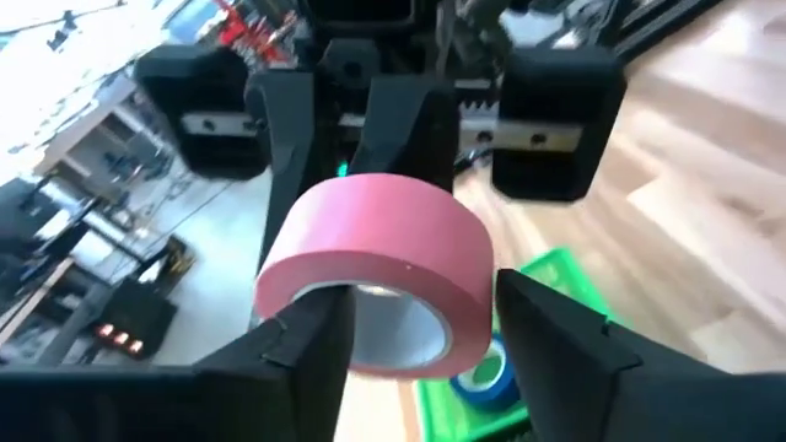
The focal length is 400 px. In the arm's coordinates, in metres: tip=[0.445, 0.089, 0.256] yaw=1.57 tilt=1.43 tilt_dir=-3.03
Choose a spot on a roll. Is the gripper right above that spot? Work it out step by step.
Roll: at (373, 246)
Spot straight below the gripper: (432, 293)
Offset right in the image ≈ 0.005 m (measured parallel to the ground, though from here the point appears left of the landing spot)
Offset up in the image ≈ -0.016 m (measured parallel to the ground, though from here the point appears above the landing spot)
Image right, in the arm's axes = (cos(yaw), sin(yaw)) = (cos(1.57), sin(1.57)) = (0.001, 1.000)
Image up, in the arm's axes = (-sin(yaw), cos(yaw)) = (-1.000, 0.001)
Move = offset right × image right + offset up × image up = 0.005 × (0.001, 1.000) + (-0.016) × (-1.000, 0.001) = (0.016, 0.005) m
New position = tip + move = (0.445, 0.089) + (0.016, 0.005) = (0.461, 0.094) m
Distance to move = √(0.016² + 0.005²) = 0.017 m
Lined up (within 0.02 m)? 0.017 < 0.02, so yes
